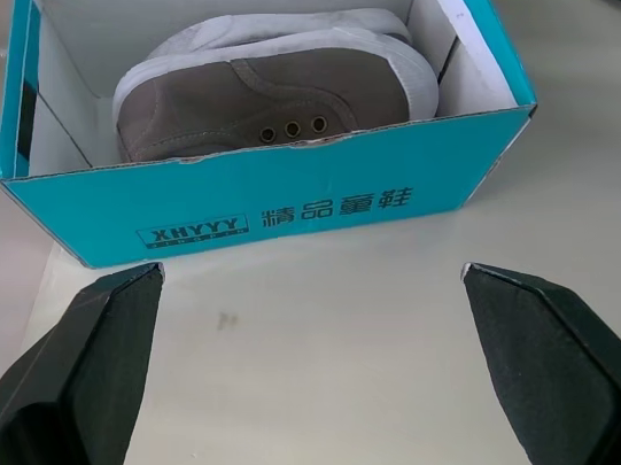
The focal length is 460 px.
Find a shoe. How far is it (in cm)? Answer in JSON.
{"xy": [317, 84], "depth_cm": 19.9}
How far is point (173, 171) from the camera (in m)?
0.16
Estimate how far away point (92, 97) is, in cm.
25.9
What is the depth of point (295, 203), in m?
0.20
